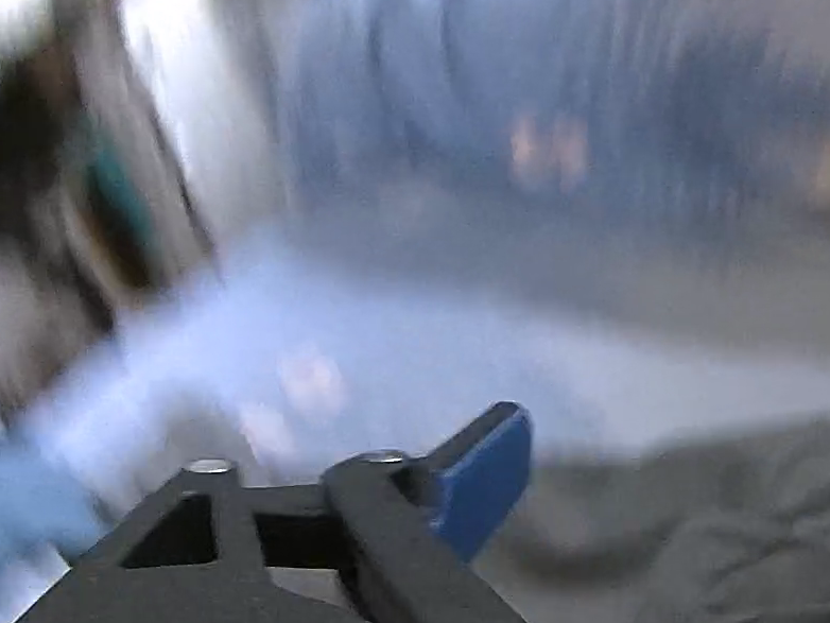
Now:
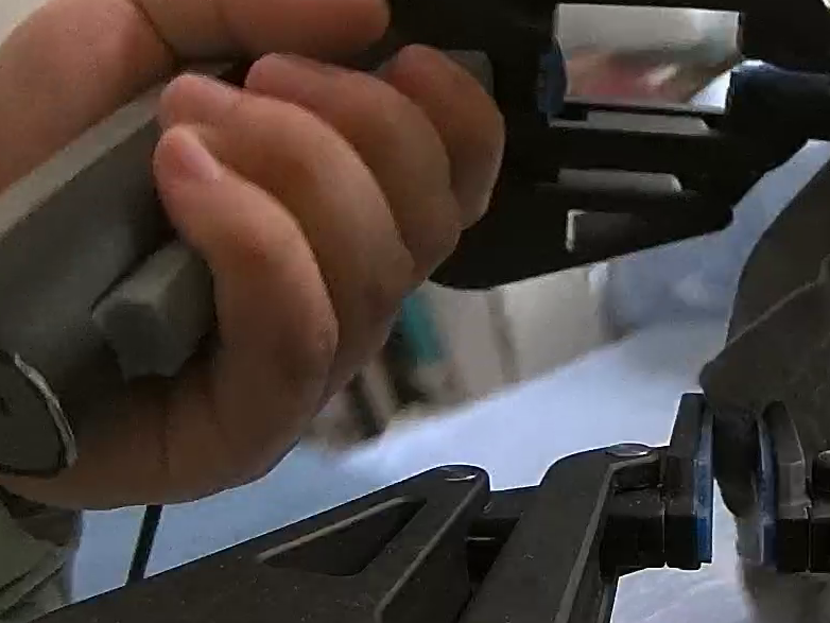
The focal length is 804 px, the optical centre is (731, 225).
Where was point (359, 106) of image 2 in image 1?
out of view
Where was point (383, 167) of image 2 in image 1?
out of view
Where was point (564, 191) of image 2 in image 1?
out of view
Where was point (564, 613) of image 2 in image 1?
on the gripper
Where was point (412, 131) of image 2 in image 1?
out of view
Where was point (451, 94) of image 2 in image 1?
out of view
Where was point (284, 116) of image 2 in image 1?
out of view
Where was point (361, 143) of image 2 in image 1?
out of view
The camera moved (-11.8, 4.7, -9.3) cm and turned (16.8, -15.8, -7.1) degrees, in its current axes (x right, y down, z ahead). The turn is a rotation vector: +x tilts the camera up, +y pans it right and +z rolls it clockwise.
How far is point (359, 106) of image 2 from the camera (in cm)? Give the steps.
In image 1: out of view, so can't triangulate
Depth ≈ 12.3 cm
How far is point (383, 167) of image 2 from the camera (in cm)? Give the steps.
In image 1: out of view, so can't triangulate
Depth ≈ 12.6 cm
